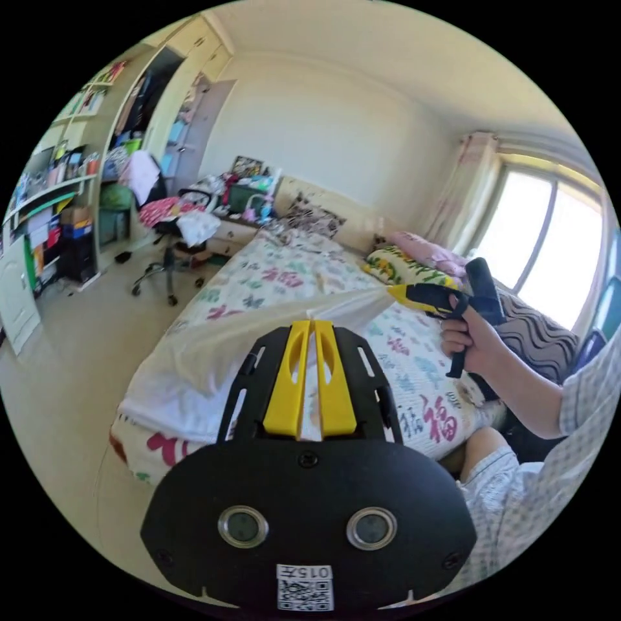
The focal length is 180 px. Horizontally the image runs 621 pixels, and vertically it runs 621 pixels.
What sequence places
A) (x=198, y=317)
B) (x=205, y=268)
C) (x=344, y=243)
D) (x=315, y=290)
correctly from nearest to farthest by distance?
(x=198, y=317), (x=315, y=290), (x=205, y=268), (x=344, y=243)

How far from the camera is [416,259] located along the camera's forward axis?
4.303ft

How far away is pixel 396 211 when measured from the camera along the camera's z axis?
1.794m

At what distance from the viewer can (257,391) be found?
2.85 inches

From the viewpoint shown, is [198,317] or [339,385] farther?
[198,317]

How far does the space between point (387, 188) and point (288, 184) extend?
1.096 m

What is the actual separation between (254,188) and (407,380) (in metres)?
1.788

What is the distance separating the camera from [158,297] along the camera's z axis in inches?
36.96

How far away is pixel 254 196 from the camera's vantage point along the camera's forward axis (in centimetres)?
136.3

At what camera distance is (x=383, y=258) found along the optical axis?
143.6cm

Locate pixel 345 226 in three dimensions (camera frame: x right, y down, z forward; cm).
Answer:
(36.1, -99.0, 181.8)

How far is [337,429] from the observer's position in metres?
0.059

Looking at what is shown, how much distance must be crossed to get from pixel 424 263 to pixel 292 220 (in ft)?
3.871

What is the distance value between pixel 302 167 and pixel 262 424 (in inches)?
84.94

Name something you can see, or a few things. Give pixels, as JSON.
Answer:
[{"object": "white cotton t-shirt", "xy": [213, 352]}]

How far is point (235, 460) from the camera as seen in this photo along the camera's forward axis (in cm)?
4.3

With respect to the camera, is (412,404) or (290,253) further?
(290,253)

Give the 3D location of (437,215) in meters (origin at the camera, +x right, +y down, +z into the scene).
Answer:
(1.353, -1.103, 1.505)
